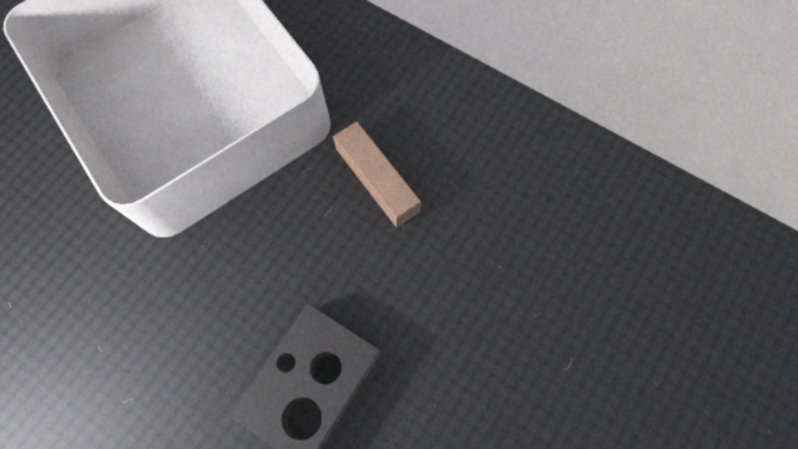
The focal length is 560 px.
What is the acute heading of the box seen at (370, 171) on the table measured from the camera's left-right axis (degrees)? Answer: 54°.
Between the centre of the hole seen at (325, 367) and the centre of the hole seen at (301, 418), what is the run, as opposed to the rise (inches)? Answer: 2.3 inches.
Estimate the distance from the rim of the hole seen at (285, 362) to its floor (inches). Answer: 0.7 inches.
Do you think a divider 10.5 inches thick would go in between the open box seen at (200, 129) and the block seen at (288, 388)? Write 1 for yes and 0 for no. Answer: 0
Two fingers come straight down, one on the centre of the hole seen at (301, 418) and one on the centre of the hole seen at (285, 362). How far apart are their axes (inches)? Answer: 2.5 inches.
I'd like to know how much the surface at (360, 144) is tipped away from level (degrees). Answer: 0°.
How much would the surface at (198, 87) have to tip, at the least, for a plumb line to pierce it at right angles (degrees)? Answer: 0°.
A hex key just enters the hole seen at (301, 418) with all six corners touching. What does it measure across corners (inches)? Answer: 1.8 inches.
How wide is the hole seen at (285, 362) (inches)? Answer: 0.9 inches.
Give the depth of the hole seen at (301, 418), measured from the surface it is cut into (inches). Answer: 1.4 inches.
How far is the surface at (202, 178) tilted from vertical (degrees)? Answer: 0°.
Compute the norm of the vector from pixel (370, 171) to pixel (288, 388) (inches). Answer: 10.9 inches.
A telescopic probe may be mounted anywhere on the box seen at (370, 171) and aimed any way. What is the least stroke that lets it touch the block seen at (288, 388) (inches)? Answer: 5.7 inches.
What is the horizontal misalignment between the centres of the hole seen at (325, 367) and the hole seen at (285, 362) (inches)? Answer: 1.8 inches.
